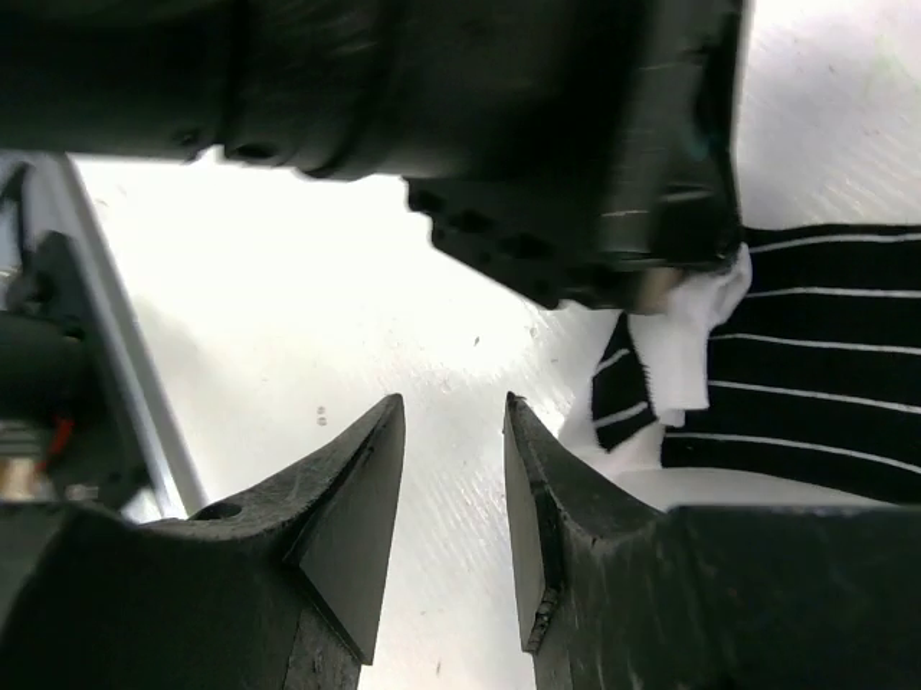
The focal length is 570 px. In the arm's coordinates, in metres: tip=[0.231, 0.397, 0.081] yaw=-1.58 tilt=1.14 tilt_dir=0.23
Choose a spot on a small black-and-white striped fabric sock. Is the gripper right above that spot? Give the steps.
Small black-and-white striped fabric sock: pixel (813, 362)
Going straight down, the gripper lands at: (547, 426)
Offset right in the image ≈ 0.087 m
Offset up in the image ≈ 0.016 m
Image right, in the arm's axes = (cos(yaw), sin(yaw)) = (cos(-1.58), sin(-1.58)) = (-0.009, -1.000)
Image up, in the arm's axes = (-sin(yaw), cos(yaw)) = (1.000, -0.009)
Move = offset right × image right + offset up × image up = 0.087 × (-0.009, -1.000) + 0.016 × (1.000, -0.009) = (0.015, -0.087) m
Target = tip + move = (0.231, 0.397) + (0.015, -0.087) = (0.246, 0.310) m
Length of the move = √(0.015² + (-0.087)²) = 0.088 m
Lined up (within 0.02 m)? 0.088 ≥ 0.02, so no
